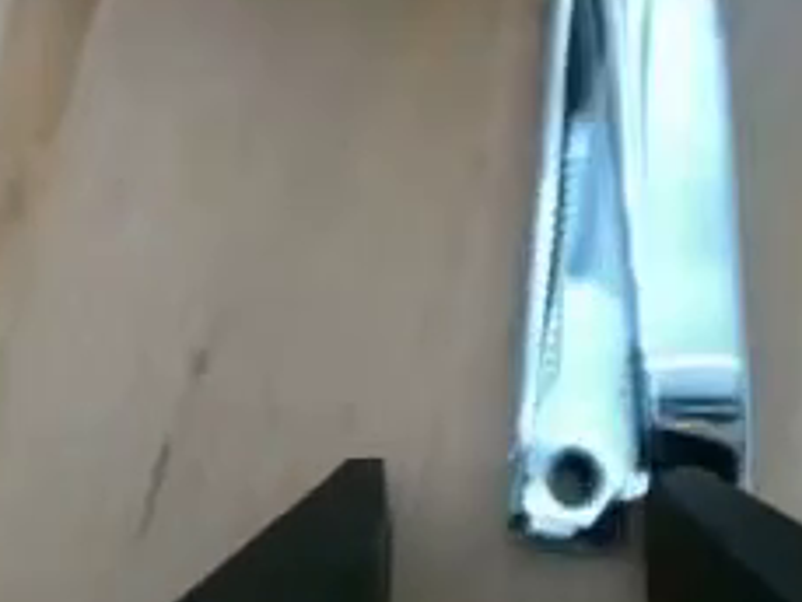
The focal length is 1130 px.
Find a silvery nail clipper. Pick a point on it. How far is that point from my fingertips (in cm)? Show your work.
Where the fingertips would meet: at (512, 500), depth ≈ 10.9 cm
Silvery nail clipper: at (632, 327), depth ≈ 11.3 cm
Ahead = object depth - fingertip depth = 11.3 - 10.9 = 0.4 cm
Right of the fingertips ≈ 1.2 cm
Down from the fingertips ≈ -1.7 cm
Distance = √(ahead² + right² + down²) = √(0.4² + 1.2² + (-1.7)²) = 2.1 cm
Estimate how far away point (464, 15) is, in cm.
12.9
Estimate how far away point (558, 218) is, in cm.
11.7
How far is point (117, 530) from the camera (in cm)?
11.2
